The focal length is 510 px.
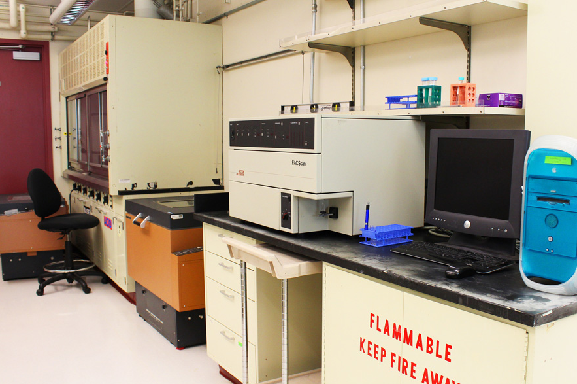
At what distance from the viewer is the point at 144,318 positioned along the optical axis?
3.66 meters

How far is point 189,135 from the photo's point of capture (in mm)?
4156

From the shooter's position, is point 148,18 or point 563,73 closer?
point 563,73

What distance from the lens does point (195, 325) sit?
317 cm

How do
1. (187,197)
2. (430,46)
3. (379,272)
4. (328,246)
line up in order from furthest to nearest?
(187,197) > (430,46) > (328,246) > (379,272)

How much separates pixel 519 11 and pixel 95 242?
4090 millimetres

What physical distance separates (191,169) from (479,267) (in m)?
3.06

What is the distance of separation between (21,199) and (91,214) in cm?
77

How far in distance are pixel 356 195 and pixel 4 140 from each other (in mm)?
4947

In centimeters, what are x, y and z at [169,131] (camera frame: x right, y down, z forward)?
(-94, -47, 408)

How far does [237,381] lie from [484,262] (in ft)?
5.46

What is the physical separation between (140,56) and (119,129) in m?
0.58

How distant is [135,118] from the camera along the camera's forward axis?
12.9 ft

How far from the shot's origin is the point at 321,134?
1.88 m

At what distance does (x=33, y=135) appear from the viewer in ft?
18.8

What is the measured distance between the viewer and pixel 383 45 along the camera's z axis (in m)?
2.55

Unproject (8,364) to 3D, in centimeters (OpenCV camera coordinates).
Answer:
(-161, 99, 299)

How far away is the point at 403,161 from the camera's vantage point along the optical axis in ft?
6.85

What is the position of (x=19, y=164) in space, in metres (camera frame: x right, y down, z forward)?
(-2.93, -0.30, 5.68)

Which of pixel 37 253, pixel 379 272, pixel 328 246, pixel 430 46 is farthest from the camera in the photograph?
pixel 37 253

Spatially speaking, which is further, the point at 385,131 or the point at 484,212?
the point at 385,131

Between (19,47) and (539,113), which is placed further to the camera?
(19,47)

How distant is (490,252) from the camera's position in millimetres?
1697
